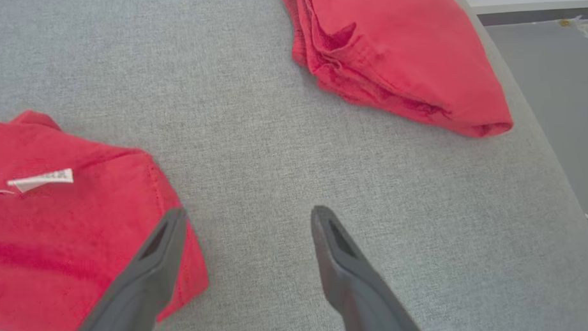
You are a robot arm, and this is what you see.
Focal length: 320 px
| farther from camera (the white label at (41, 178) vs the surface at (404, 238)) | the surface at (404, 238) |
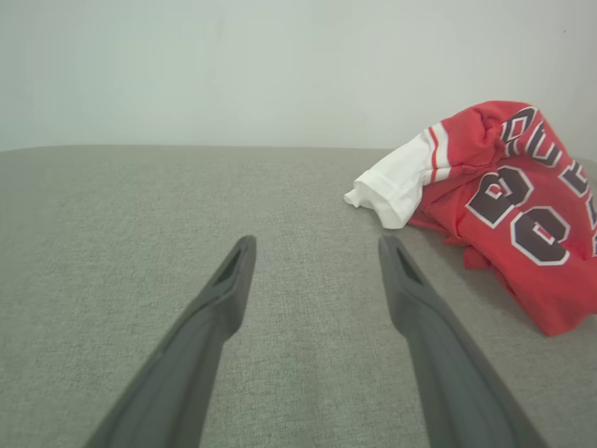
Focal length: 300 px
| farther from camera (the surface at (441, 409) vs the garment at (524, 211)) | the garment at (524, 211) |
